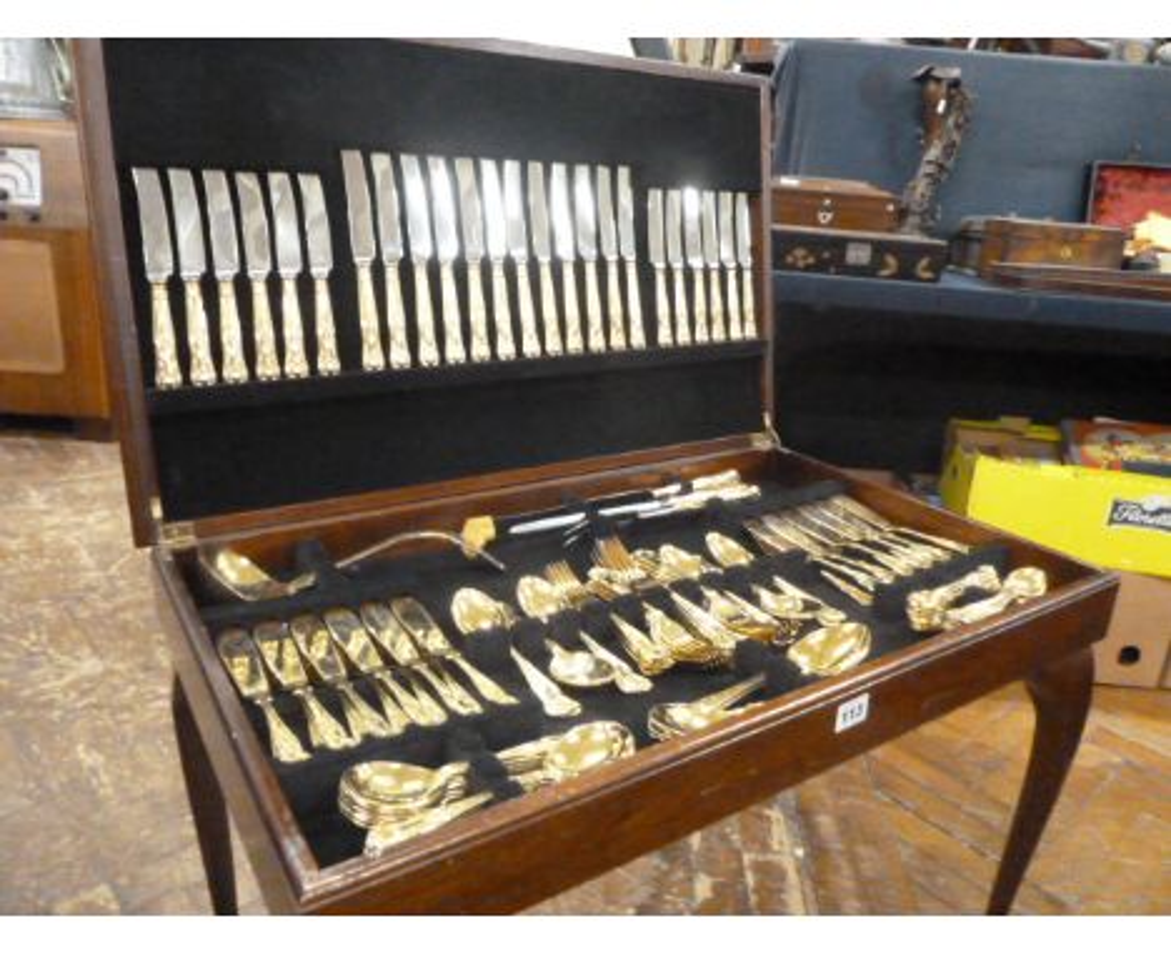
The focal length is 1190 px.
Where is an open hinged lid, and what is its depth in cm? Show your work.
Position in the image: (404, 406)
Endpoints: (103, 276), (764, 261)
Size in pixels = √((764 - 103)² + (276 - 261)²) = 661 px
True size ≈ 71.3 cm
Depth = focal length · true size / size in pixels = 1190 · 71.3 / 661 = 128.4 cm
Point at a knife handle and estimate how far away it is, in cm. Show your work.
Position in the image: (396, 319)
Endpoints: (391, 264), (401, 366)
Size in pixels = √((401 - 391)² + (366 - 264)²) = 102 px
True size ≈ 11.2 cm
Depth = focal length · true size / size in pixels = 1190 · 11.2 / 102 = 130.7 cm
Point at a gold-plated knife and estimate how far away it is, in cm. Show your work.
Position in the image: (158, 274)
Endpoints: (148, 171), (168, 386)
Size in pixels = √((168 - 148)² + (386 - 171)²) = 216 px
True size ≈ 21.0 cm
Depth = focal length · true size / size in pixels = 1190 · 21.0 / 216 = 115.7 cm
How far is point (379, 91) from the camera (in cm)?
124.3
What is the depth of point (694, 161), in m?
1.486
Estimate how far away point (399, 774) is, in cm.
96.4
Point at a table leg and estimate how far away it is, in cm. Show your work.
Position in the image: (1044, 764)
Endpoints: (1002, 914), (1082, 649)
Size in pixels = √((1082 - 1002)² + (914 - 649)²) = 277 px
True size ≈ 30.5 cm
Depth = focal length · true size / size in pixels = 1190 · 30.5 / 277 = 131.0 cm
